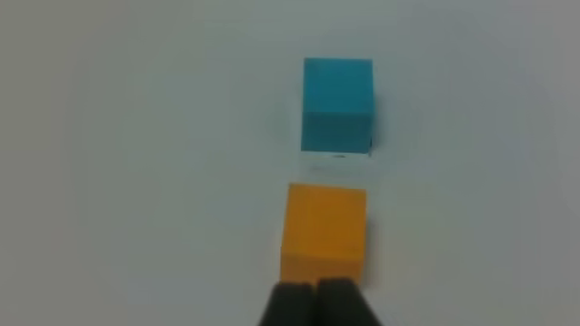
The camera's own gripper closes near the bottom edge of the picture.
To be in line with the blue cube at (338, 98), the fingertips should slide 37 millimeters right.
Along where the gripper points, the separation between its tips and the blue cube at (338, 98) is 285 millimeters.
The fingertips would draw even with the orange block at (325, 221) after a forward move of 218 millimeters.
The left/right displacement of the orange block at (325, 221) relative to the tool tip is 25 millimeters right.
